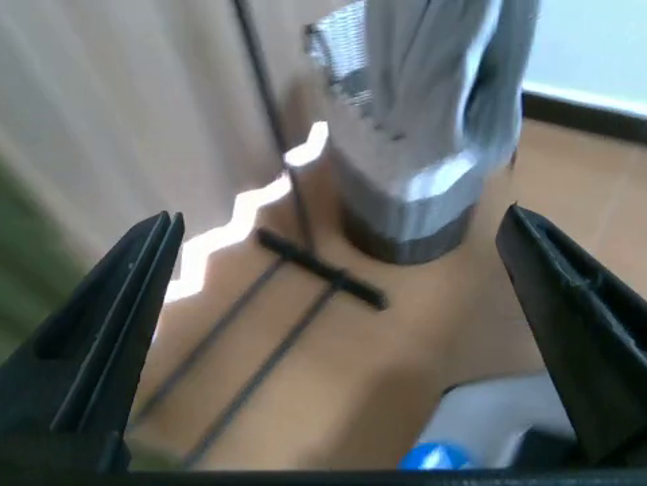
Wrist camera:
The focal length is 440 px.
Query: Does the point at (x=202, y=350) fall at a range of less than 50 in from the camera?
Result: yes
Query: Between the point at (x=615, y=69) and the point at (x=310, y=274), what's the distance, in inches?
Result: 35.7 in
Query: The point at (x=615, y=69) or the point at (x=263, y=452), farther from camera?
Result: the point at (x=615, y=69)
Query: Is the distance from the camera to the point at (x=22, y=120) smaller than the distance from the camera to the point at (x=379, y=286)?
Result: yes
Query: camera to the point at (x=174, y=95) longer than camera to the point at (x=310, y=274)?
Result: no
